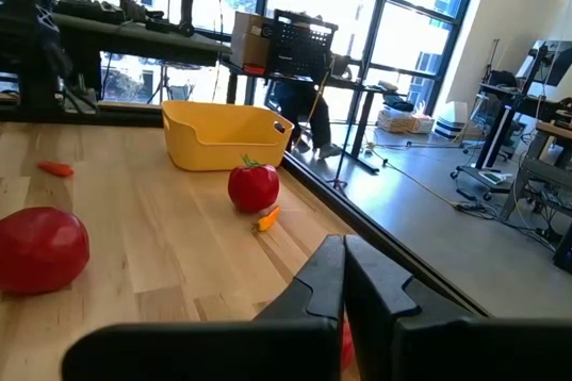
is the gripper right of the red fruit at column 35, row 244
yes
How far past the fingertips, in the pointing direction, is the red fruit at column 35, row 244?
12 centimetres
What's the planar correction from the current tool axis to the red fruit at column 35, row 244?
left by 22 centimetres and down by 7 centimetres
